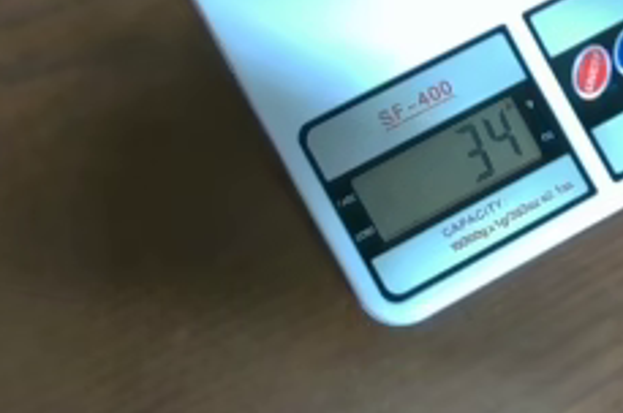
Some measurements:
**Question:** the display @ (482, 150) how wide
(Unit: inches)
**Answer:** ~0.8in.

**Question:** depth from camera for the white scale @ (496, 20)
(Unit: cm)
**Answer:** ~25.2cm.

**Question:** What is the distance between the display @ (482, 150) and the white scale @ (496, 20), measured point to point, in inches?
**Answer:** ~1.5in.

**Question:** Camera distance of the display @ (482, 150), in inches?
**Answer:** ~9.8in.

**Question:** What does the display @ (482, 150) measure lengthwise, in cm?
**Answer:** ~5.1cm.

